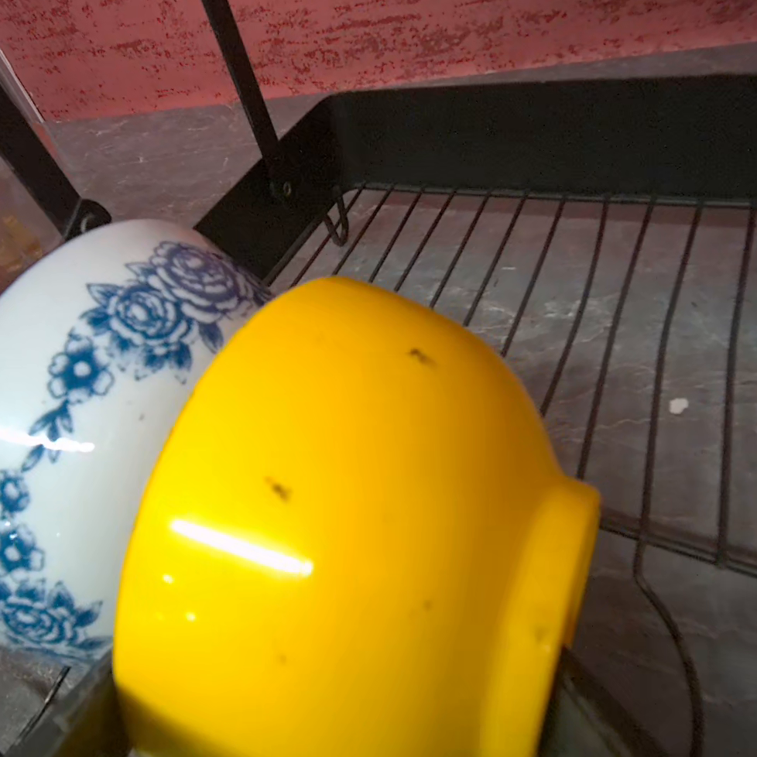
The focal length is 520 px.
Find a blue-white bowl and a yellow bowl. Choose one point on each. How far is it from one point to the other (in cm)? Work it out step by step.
Blue-white bowl: pixel (42, 447), depth: about 10.0 cm
Yellow bowl: pixel (348, 543), depth: about 6.7 cm
Gap across the image: about 5.8 cm
Depth gap = 10.0 - 6.7 = 3.3 cm
Straight-line distance = sqrt(gap across the image^2 + depth gap^2) = sqrt(5.8^2 + 3.3^2) = 6.7 cm
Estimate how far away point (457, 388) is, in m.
0.08
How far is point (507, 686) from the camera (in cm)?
6.9
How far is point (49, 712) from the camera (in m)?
0.08
